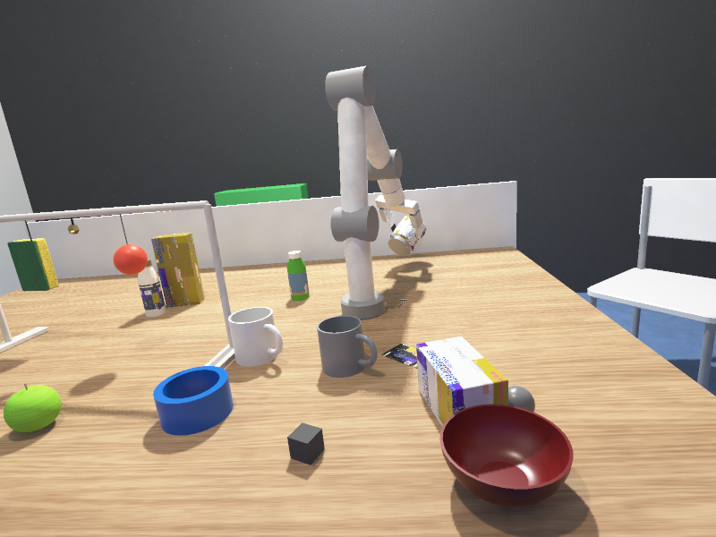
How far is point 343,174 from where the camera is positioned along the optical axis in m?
0.839

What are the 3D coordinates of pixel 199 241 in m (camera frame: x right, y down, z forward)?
(-0.548, -0.094, 1.437)

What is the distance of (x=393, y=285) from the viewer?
3.546ft

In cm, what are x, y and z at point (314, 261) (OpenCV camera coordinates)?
(-14.7, -2.3, 141.2)

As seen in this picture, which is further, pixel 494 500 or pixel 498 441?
pixel 498 441

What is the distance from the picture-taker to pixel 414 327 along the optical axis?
2.685ft

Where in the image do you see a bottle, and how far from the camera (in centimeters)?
[151, 291], 100.4 centimeters

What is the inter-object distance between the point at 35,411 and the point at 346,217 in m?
0.580

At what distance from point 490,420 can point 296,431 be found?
0.223 metres

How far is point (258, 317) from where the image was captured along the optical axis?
0.776 m

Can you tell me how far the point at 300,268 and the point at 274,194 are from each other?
1.770 m

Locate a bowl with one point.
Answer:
[506, 454]

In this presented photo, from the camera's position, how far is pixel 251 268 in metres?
1.394

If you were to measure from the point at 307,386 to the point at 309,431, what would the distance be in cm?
15.6

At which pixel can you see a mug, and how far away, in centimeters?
(344, 346), 64.3 centimeters

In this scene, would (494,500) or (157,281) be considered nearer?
(494,500)

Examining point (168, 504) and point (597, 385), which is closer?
point (168, 504)

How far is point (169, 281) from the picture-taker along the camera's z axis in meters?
1.061

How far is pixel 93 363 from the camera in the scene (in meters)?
0.789

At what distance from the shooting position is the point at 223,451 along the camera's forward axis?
20.15 inches
